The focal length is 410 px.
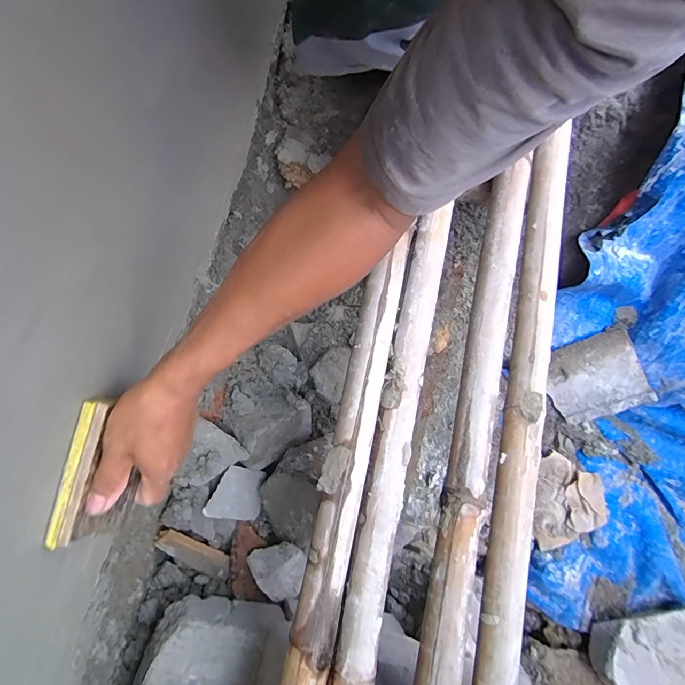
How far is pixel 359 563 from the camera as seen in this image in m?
0.430

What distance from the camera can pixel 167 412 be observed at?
1.034 ft

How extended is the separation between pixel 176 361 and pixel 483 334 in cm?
34.8

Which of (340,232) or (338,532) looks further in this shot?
(338,532)

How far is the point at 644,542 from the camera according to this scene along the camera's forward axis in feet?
2.568

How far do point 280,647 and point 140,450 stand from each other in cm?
37.4

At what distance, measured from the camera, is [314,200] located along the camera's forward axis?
0.944 ft

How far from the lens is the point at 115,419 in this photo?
0.316m

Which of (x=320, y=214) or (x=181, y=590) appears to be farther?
(x=181, y=590)

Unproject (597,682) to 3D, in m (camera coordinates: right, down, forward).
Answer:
(0.451, 0.601, 0.725)

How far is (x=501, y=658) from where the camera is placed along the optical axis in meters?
0.409

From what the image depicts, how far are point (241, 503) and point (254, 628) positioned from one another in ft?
0.541

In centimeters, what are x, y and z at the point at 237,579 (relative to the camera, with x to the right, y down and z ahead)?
(-16.2, 36.6, 63.2)

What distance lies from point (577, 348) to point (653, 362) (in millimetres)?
132

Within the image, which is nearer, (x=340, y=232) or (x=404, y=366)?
(x=340, y=232)

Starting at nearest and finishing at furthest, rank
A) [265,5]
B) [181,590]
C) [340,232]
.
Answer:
[340,232]
[265,5]
[181,590]

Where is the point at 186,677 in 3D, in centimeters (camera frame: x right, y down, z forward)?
(-20.1, 43.2, 52.8)

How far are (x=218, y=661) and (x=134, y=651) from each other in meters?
0.170

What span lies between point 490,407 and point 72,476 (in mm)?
407

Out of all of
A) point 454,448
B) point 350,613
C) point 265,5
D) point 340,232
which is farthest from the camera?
point 265,5

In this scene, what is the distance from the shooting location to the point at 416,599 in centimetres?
76.7

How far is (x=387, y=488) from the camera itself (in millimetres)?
447

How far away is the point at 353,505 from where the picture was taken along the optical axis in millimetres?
436
